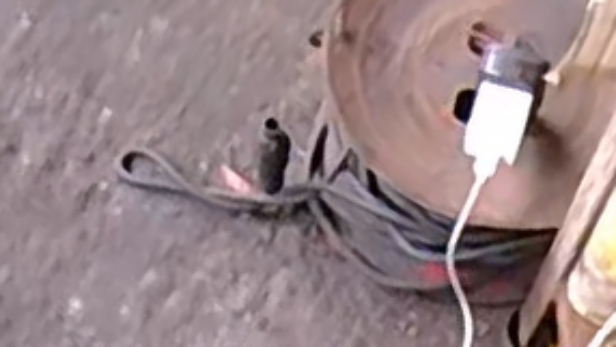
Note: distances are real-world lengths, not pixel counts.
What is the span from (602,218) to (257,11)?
0.511 meters

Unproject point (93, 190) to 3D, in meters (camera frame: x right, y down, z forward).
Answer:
(-0.198, 0.016, 1.160)

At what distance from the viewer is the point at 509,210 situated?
0.983 m

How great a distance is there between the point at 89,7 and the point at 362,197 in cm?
37.2

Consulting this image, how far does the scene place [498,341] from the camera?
1.080 m

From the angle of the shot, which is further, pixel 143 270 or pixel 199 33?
pixel 199 33

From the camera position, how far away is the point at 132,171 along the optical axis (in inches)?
46.02

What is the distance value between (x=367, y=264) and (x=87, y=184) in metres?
0.270

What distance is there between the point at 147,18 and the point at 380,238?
335mm

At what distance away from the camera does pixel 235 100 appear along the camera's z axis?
121.6cm

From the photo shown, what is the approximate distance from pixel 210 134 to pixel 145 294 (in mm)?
181

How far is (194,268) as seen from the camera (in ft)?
3.673

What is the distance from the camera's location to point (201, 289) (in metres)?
1.110

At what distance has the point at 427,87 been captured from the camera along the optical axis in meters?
1.063

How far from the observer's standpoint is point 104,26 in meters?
1.252

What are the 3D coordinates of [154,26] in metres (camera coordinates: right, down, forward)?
(-0.152, -0.144, 1.252)

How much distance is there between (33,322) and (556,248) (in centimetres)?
45.3

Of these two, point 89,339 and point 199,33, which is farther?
point 199,33

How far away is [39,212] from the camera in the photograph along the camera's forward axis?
1151 mm

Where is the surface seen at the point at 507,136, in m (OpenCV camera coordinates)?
(0.150, -0.027, 0.957)
